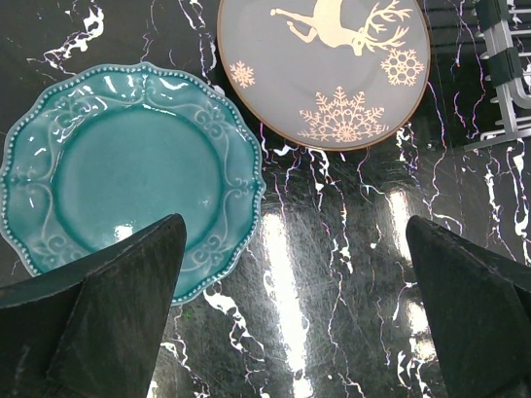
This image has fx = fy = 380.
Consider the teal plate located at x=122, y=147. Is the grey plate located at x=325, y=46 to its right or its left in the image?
Right

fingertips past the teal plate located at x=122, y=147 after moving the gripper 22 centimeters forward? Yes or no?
Yes

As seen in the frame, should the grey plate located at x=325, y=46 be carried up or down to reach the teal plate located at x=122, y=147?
Down

